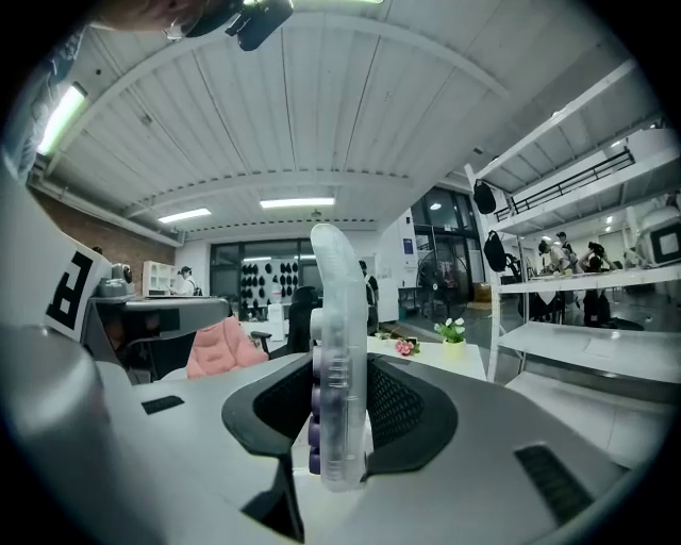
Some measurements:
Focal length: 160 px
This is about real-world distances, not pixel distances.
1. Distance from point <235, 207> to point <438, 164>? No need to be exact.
around 372cm
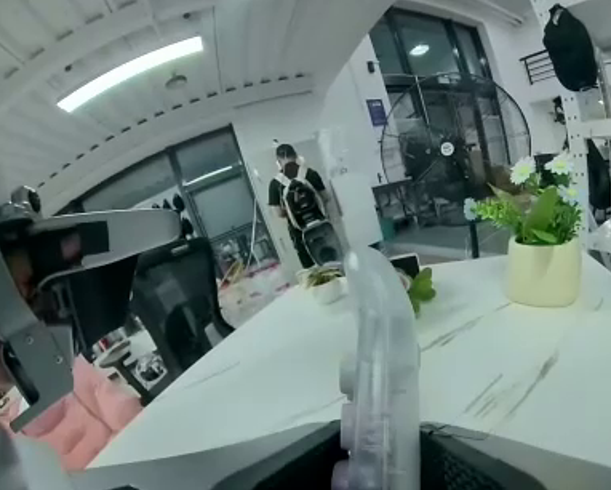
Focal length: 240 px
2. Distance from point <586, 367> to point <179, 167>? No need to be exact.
around 420cm
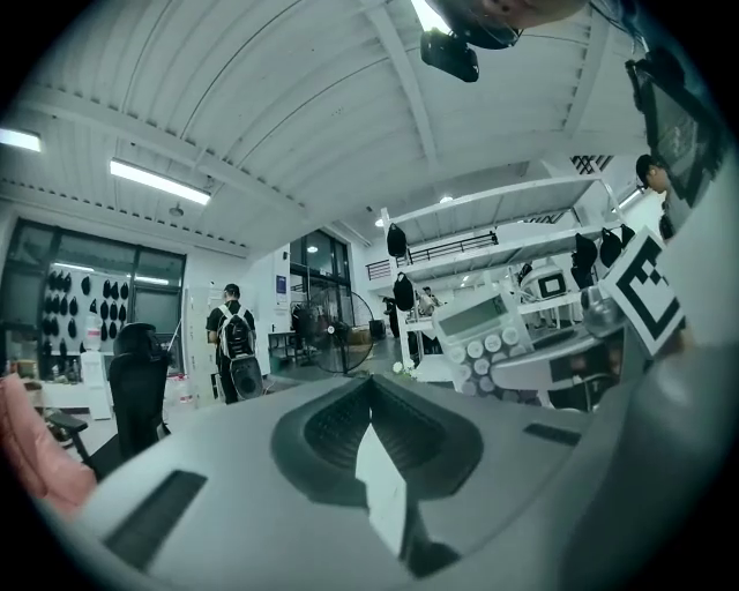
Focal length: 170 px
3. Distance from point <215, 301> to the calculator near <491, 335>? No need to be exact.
around 343cm
